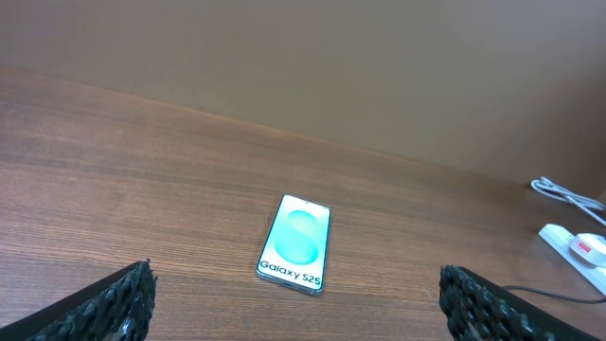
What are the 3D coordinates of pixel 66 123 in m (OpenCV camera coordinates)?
(-0.326, -0.066, 0.417)

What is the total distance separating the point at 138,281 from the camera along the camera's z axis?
0.087 metres

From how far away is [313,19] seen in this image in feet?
1.701

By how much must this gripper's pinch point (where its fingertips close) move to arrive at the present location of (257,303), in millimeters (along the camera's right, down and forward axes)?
(-41, 85, 181)

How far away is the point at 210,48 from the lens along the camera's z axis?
1.710ft

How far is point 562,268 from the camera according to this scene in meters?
0.495

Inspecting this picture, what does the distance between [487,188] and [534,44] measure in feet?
1.003

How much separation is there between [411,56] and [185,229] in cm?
50.0

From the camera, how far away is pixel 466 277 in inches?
3.40

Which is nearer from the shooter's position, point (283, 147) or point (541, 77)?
point (283, 147)

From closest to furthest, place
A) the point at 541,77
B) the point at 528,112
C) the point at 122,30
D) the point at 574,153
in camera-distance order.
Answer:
the point at 122,30 < the point at 541,77 < the point at 528,112 < the point at 574,153

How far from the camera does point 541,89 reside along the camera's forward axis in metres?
0.658

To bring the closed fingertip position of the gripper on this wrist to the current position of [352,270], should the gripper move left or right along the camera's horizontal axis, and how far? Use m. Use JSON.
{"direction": "right", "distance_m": 0.056}

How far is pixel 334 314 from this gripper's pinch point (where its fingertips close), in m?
0.223

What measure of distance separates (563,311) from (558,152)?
20.62 inches

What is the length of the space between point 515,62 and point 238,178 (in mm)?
597

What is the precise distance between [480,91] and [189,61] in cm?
57.8

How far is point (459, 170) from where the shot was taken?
0.737 metres

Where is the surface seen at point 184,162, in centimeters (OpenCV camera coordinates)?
(-16.6, -1.2, 42.5)

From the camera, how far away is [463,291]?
8.7 centimetres

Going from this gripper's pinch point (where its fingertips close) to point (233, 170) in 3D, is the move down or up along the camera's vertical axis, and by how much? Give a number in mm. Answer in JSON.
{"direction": "up", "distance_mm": 36}

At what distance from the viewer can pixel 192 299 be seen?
26.0 centimetres

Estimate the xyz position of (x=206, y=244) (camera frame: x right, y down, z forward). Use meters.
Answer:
(-0.100, 0.075, 0.315)

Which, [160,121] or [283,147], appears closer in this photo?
[160,121]

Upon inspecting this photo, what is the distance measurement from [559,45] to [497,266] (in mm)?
481

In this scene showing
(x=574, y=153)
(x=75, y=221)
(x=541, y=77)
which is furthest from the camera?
(x=574, y=153)

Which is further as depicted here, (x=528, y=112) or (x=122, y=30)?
(x=528, y=112)
